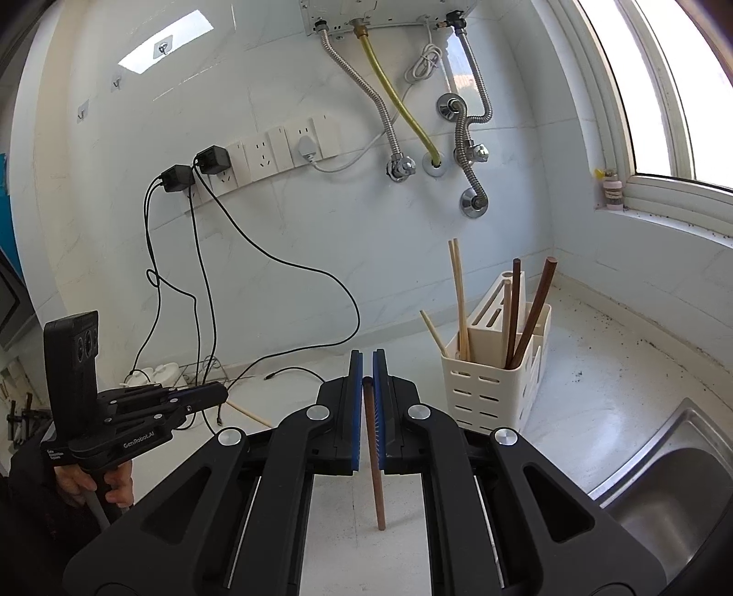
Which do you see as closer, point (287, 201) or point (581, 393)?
point (581, 393)

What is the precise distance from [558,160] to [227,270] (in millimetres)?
757

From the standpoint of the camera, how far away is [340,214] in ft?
1.72

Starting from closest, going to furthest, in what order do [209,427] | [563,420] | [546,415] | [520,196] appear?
[563,420]
[546,415]
[209,427]
[520,196]

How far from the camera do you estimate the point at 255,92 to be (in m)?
0.42

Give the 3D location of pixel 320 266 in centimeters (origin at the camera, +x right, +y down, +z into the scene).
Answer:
(-8.8, -4.6, 55.5)

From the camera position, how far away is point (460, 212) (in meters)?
0.54

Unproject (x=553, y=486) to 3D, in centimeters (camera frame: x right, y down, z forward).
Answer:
(4.8, 5.0, 4.6)

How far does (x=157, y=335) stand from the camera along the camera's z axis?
0.57 metres

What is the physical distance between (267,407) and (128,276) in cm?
47.2

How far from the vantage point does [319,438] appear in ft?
0.24

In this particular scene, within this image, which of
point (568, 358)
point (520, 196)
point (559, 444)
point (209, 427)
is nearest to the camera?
point (559, 444)

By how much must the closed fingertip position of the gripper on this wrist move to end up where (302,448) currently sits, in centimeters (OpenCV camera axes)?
(-1.8, 0.5, -6.4)

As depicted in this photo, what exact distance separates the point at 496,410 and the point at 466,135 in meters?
0.46

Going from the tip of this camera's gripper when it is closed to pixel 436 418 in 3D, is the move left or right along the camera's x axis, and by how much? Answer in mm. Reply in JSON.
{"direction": "right", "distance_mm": 21}

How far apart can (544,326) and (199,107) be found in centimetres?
71.9

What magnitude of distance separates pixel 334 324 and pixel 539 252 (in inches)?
20.52

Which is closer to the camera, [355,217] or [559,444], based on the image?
[559,444]

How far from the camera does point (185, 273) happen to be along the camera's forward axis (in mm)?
530

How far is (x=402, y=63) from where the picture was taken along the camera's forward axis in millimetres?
423

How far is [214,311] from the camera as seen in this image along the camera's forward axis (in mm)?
565

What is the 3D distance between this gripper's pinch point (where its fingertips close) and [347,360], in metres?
0.47

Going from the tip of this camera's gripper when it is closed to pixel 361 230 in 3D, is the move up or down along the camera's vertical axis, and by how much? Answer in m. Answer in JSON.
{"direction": "up", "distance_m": 0.151}

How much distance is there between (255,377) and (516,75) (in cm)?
94.3

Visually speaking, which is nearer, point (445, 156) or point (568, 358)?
point (568, 358)

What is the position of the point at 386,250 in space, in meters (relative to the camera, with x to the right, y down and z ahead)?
(0.045, -0.078, 0.557)

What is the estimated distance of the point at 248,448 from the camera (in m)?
0.07
